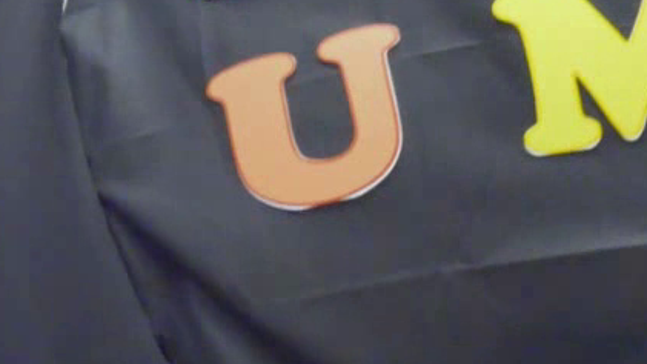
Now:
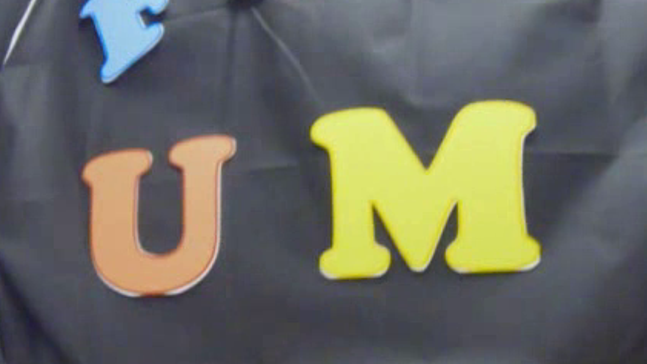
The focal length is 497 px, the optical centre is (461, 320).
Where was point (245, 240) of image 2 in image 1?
[429, 128]
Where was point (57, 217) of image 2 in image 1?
[184, 145]
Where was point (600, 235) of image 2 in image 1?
out of view
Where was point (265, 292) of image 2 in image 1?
[462, 181]
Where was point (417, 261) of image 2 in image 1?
[629, 131]
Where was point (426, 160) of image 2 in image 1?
[625, 31]
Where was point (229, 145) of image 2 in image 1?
[392, 32]
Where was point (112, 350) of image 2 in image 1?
[286, 275]
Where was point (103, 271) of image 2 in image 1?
[259, 189]
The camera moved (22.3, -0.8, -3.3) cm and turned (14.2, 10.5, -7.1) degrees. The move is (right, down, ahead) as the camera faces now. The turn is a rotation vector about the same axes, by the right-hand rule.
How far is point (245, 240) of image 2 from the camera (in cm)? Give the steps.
In image 1: (429, 128)
Lens distortion: too large to triangulate
Depth ≈ 76.6 cm
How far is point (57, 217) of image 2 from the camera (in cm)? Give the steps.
In image 1: (184, 145)
Lens distortion: too large to triangulate
Depth ≈ 68.2 cm
